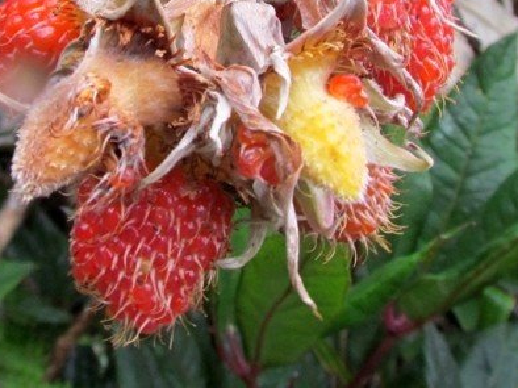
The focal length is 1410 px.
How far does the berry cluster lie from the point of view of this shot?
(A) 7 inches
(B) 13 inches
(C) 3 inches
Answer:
(A)
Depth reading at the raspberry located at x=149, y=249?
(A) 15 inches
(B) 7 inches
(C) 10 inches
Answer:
(B)
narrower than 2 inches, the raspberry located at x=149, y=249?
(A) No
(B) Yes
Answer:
(B)
